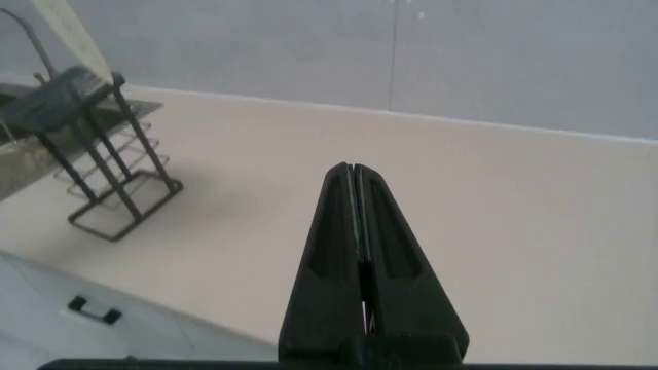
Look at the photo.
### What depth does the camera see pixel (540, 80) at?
63.3 cm

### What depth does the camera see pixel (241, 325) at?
40.6 cm

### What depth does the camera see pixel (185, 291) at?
44.4 cm

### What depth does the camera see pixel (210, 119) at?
84.5 cm

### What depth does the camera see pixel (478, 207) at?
57.4 cm

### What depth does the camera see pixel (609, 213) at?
53.8 cm

